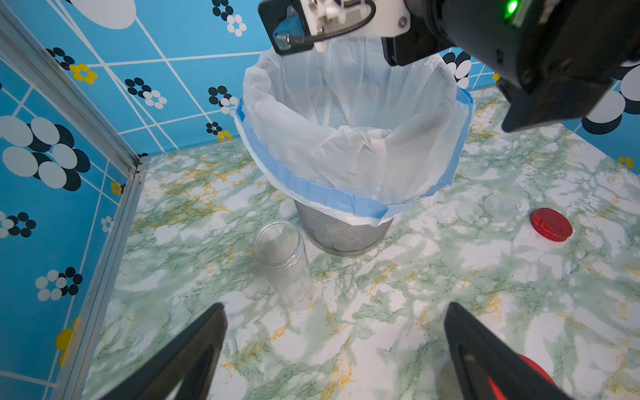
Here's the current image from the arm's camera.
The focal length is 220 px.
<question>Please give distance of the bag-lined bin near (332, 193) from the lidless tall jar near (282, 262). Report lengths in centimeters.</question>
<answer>8.5</answer>
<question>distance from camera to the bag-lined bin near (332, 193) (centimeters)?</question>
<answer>24.3</answer>
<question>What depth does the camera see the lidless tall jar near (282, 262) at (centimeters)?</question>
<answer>22.6</answer>
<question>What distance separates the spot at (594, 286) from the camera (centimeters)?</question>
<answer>37.5</answer>
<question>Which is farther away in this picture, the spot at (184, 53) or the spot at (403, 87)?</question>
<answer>spot at (184, 53)</answer>
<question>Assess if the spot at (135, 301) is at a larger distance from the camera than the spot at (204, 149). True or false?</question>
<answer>false</answer>
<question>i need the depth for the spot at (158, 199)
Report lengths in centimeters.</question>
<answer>48.9</answer>
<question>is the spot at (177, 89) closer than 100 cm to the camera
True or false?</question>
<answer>true</answer>
